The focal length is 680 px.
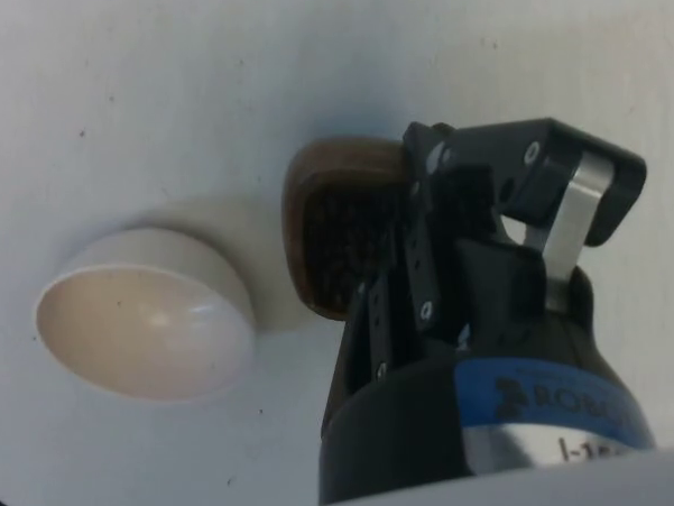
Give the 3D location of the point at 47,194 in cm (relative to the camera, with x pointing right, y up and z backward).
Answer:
(-15.7, 3.2, -37.4)

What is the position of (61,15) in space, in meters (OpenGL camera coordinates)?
(-0.120, 0.104, -0.301)

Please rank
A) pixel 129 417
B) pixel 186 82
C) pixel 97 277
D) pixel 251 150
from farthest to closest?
1. pixel 129 417
2. pixel 97 277
3. pixel 251 150
4. pixel 186 82

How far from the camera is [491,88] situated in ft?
1.033

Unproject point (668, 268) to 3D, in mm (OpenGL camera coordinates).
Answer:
(188, -9, -389)

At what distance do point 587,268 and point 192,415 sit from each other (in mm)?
307

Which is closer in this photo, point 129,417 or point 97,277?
point 97,277

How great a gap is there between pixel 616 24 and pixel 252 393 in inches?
13.31

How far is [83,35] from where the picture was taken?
1.009ft

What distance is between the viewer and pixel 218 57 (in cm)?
31.2

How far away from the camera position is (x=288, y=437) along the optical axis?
0.537m

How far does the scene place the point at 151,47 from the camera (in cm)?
31.0

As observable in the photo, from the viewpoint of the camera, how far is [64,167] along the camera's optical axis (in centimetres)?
36.0

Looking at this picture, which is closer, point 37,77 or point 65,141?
point 37,77

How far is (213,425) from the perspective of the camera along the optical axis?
531 millimetres

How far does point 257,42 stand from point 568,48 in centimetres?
13.6

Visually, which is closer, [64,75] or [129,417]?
[64,75]

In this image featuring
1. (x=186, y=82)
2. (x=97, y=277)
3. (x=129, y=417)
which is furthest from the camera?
(x=129, y=417)

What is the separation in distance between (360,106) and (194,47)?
8.0cm

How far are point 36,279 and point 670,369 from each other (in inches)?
16.14

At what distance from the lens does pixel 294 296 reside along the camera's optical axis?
42.2 cm

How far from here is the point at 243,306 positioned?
1.178 ft

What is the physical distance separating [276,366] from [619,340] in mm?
226
